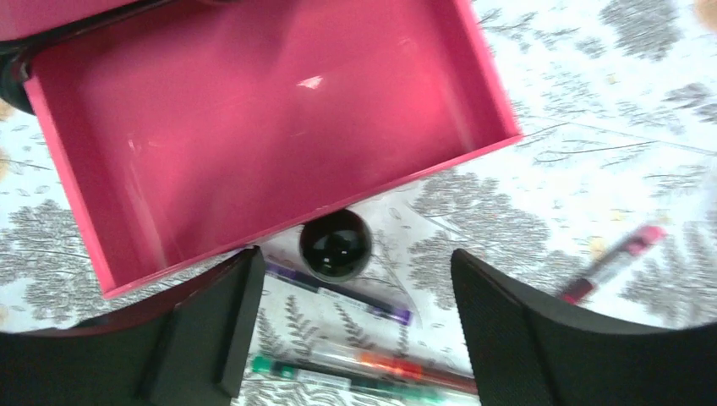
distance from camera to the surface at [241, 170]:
17 cm
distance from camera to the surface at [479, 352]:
11 cm
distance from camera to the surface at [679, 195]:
24 cm
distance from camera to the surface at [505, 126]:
15 cm
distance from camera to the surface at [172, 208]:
16 cm
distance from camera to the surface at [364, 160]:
17 cm
